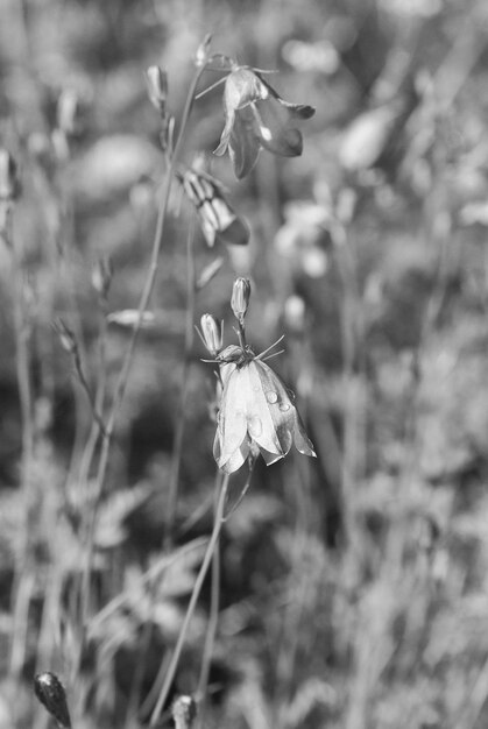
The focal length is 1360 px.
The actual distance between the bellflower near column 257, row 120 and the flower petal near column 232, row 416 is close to sixty-two millimetres.
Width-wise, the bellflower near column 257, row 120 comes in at seventeen millimetres.
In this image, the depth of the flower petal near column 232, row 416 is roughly two hundred thirty millimetres.
